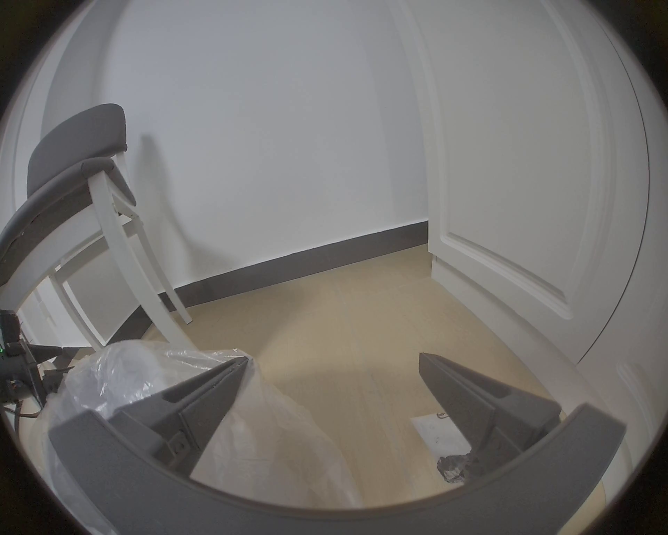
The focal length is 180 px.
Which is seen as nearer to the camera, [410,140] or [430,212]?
[430,212]

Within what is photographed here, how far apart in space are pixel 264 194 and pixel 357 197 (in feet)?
0.951

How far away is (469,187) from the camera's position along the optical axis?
0.251 m

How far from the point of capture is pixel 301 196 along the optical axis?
20.61 inches

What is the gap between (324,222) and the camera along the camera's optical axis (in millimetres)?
570

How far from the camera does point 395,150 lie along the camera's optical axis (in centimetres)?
50.6

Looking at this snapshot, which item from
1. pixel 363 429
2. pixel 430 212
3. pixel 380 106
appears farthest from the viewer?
pixel 380 106

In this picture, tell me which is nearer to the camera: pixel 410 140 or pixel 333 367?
pixel 333 367

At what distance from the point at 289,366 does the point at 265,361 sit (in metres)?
0.061

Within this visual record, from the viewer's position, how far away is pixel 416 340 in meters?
0.320

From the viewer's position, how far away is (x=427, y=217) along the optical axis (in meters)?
0.625

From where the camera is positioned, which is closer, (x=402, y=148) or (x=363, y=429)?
(x=363, y=429)

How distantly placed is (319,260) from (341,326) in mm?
277

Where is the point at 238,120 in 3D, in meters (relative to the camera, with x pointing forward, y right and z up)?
(0.387, -0.276, 0.423)

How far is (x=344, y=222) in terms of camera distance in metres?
0.581

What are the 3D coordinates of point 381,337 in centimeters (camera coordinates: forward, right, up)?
(34.8, 9.7, -14.2)

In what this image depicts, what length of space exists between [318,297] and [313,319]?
0.089 m

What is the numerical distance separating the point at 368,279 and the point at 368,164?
36.2cm

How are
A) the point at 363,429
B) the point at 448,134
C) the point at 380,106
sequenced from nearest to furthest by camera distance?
the point at 363,429 < the point at 448,134 < the point at 380,106

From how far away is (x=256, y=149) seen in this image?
437mm

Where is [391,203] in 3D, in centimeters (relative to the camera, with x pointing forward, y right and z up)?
(58.1, 19.5, 22.2)

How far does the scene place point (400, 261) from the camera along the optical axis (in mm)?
595

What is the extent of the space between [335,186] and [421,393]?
0.553 metres
